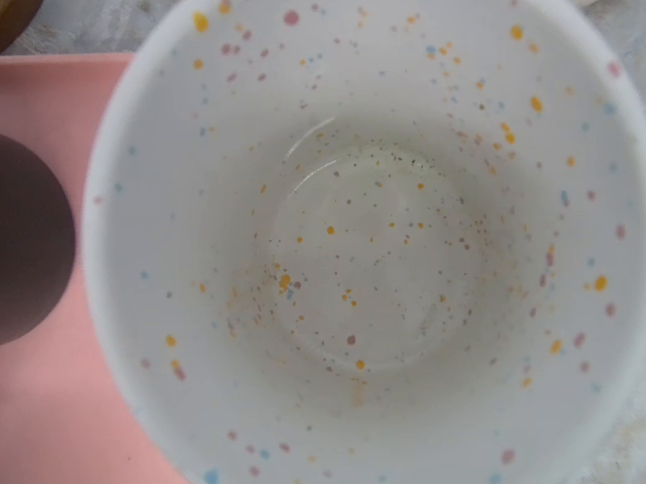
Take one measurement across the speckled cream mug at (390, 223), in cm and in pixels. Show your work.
Actual span ~ 8.5 cm
Endpoints: (150, 436), (601, 39)
Span in pixels = sqrt((601 - 150)**2 + (436 - 39)**2) = 601 px
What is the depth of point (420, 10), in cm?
7.0
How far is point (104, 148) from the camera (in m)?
0.064
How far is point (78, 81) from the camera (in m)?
0.158
